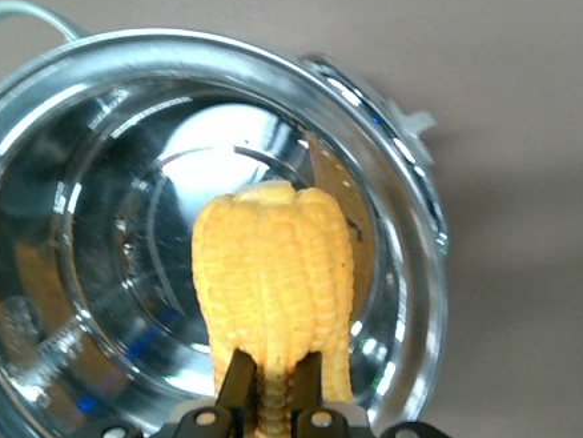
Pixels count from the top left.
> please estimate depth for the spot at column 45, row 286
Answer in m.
0.288 metres
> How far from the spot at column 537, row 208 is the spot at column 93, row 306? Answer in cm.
28.4 centimetres
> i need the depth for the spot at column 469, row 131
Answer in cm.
32.3 centimetres
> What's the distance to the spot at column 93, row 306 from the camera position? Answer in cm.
31.2 centimetres
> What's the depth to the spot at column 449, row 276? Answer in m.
0.345 metres
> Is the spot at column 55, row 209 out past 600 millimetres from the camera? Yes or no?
no
